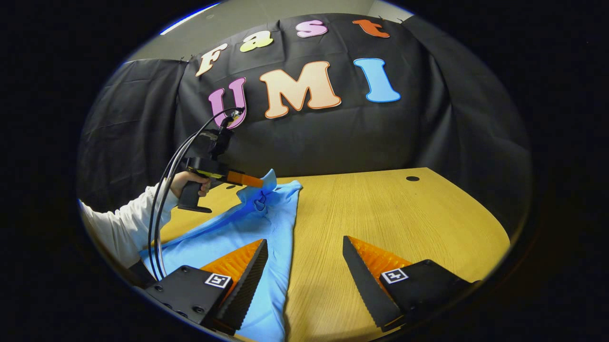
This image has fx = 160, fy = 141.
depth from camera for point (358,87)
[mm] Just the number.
556

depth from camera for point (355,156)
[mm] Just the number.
673

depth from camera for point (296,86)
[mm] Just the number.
622

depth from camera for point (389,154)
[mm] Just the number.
625

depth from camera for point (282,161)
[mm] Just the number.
767

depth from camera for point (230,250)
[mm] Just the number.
270

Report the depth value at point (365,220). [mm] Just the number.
327

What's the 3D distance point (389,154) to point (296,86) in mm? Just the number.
577

